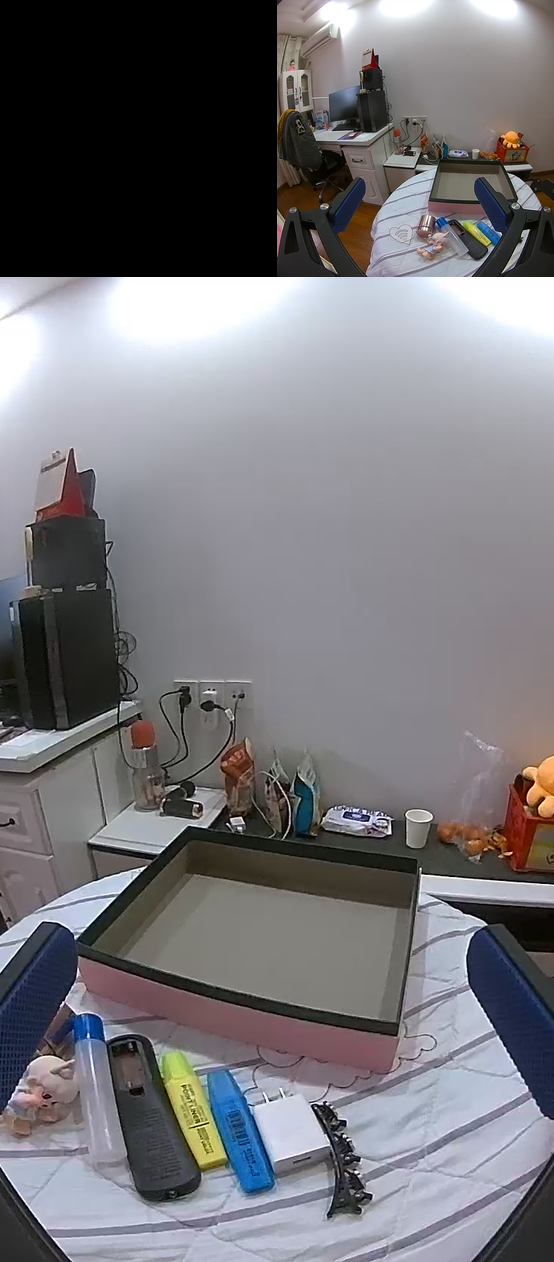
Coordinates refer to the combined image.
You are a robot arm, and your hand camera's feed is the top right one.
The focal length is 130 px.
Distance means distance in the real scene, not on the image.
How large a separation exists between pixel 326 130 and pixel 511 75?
2239mm

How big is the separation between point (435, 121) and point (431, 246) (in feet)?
3.862

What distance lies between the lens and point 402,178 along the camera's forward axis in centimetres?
117.3

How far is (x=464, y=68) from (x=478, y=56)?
211 mm

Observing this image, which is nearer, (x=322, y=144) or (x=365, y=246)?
(x=365, y=246)

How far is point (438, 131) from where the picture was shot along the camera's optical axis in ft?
4.371

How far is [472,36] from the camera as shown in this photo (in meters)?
0.921

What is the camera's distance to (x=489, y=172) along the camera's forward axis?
487 mm

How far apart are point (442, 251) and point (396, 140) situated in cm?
111.7

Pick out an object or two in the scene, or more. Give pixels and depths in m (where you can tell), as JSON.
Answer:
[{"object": "yellow highlighter", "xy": [477, 232], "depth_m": 0.247}, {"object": "red toy box", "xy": [512, 152], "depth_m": 0.993}, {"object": "black remote", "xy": [468, 239], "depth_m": 0.233}, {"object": "blue cap", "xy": [441, 222], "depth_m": 0.283}, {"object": "pig figurine", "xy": [434, 243], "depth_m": 0.226}, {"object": "office chair", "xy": [304, 146]}]

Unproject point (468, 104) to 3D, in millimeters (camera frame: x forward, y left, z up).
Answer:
(1172, -514, 331)

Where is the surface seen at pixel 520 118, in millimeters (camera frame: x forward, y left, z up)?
(1064, -1120, 216)

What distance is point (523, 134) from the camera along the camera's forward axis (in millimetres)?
1094

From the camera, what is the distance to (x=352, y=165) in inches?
41.38

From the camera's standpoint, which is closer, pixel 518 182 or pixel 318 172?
pixel 518 182

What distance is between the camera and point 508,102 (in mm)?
1054

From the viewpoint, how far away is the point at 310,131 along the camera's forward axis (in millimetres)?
910

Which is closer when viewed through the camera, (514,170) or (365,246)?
(365,246)
